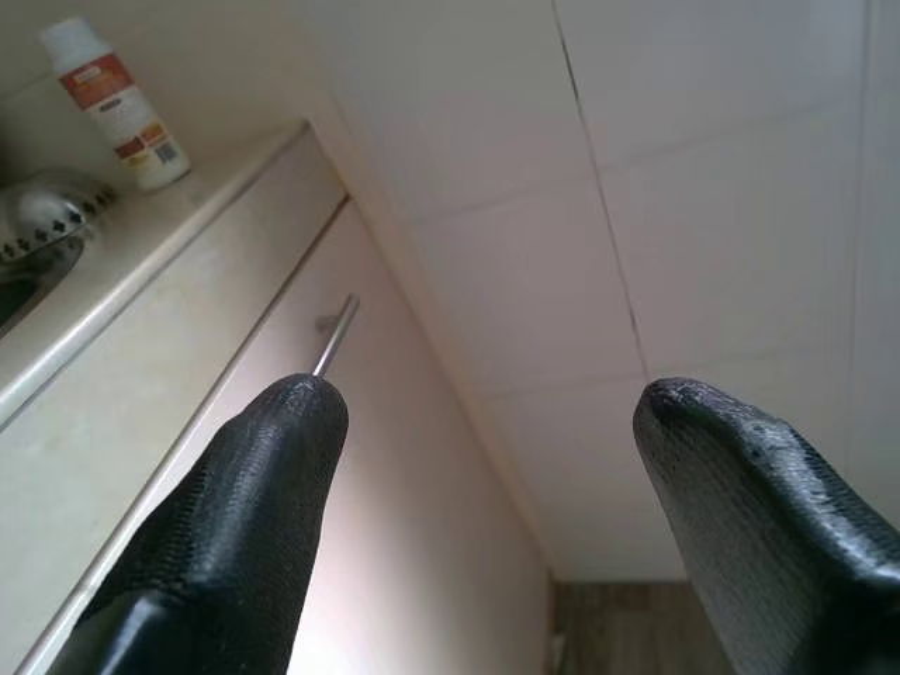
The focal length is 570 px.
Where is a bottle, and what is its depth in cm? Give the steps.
Location: (108, 100)
Edges: (92, 117), (137, 85)
Apparent size = sqrt((137 - 92)^2 + (117 - 85)^2) = 55 px
Real size ≈ 4.4 cm
Distance = focal length * real size / apparent size = 570 * 4.4 / 55 = 45.6 cm
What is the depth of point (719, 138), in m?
0.449
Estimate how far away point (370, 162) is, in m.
0.520
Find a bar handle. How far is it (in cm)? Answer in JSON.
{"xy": [333, 333], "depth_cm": 44.1}
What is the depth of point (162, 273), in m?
0.329
